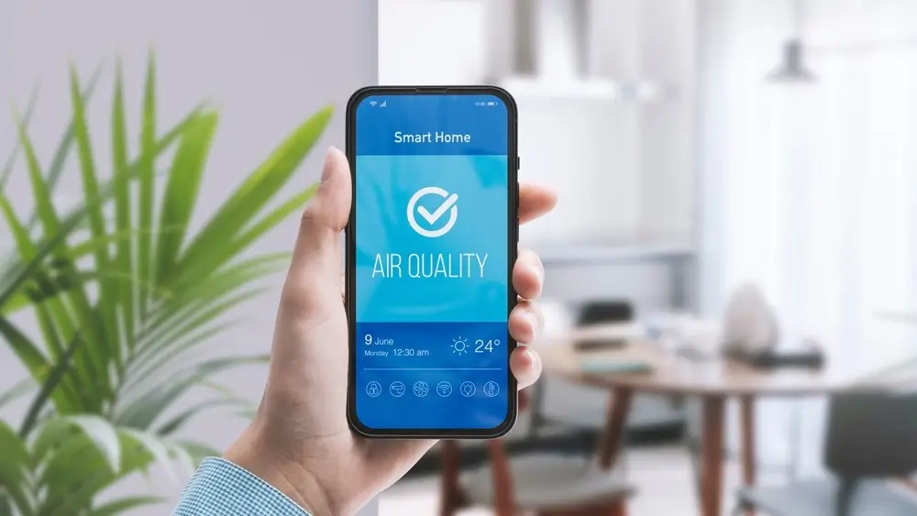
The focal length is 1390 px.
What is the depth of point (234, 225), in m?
0.739
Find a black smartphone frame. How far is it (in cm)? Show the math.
Pixel: (509, 261)
Opposite edges: (426, 437), (440, 88)
Span in pixels = sqrt((440 - 426)^2 + (437 - 88)^2) = 349 px
Real span: about 14.8 cm
Depth = focal length * real span / span in pixels = 1390 * 14.8 / 349 = 58.9 cm
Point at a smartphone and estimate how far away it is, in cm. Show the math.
Pixel: (430, 262)
Opposite edges: (430, 435), (433, 89)
Span in pixels = sqrt((433 - 430)^2 + (435 - 89)^2) = 346 px
Real span: about 14.6 cm
Depth = focal length * real span / span in pixels = 1390 * 14.6 / 346 = 58.7 cm
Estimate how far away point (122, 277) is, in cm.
74.0
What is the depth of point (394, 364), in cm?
58.6
